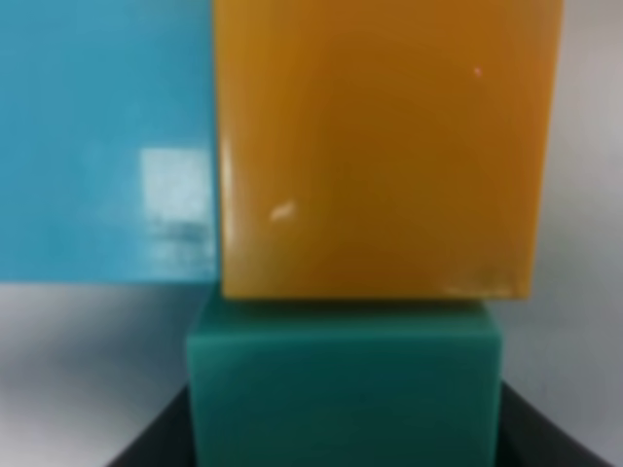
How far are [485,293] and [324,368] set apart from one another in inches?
0.89

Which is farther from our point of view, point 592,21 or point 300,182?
point 592,21

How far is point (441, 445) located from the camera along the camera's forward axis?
0.079 m

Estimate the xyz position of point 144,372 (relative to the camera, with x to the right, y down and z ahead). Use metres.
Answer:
(-0.032, 0.026, 0.113)

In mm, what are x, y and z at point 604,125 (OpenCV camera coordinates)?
(51, -19, 104)

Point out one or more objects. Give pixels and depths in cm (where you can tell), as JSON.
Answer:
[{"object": "teal-green cube", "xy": [346, 390], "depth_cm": 7.6}, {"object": "orange cube", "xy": [384, 146], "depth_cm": 7.0}, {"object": "blue cube", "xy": [102, 136]}]

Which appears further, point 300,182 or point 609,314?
point 609,314

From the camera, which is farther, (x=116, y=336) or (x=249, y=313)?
(x=116, y=336)

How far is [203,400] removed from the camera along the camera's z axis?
0.077 metres

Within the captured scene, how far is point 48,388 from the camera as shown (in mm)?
111

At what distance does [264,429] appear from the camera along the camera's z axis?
7.8 centimetres

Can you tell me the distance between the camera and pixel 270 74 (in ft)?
0.225

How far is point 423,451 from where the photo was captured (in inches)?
3.12

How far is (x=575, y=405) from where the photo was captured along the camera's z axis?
0.097 metres

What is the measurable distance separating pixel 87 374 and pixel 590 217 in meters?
0.096

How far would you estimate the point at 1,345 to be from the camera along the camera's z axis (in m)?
0.109

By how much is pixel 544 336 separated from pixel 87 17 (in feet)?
0.306

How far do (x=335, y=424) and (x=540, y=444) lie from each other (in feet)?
0.106
